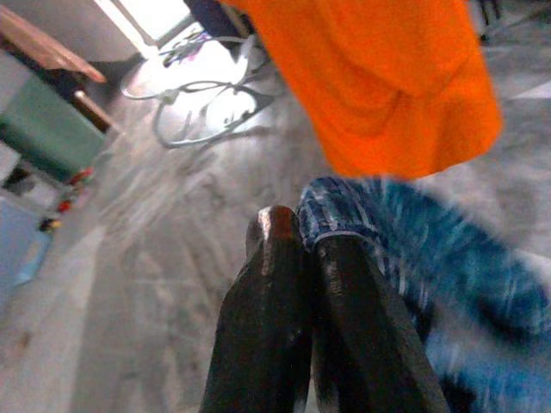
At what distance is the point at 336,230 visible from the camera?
8.0 cm

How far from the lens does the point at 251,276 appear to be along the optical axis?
6.7 centimetres

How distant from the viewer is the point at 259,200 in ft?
3.849

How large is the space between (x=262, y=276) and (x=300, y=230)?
2.1 centimetres

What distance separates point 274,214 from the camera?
0.277 feet

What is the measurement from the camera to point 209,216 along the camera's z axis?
124.9 cm

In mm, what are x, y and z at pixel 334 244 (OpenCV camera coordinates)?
(12, 8, 74)

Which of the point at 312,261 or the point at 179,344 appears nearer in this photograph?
the point at 312,261

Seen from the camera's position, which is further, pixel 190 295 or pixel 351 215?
pixel 190 295

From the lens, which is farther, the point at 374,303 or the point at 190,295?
the point at 190,295

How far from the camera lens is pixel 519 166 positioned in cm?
84.7

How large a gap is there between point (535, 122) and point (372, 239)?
1.032 metres

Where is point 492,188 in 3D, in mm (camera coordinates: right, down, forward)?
(524, -39, 846)

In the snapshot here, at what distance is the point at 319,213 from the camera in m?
0.087

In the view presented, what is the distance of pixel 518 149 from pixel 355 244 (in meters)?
0.995

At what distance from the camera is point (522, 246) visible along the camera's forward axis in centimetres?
74.8

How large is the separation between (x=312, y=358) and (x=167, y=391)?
1015 millimetres
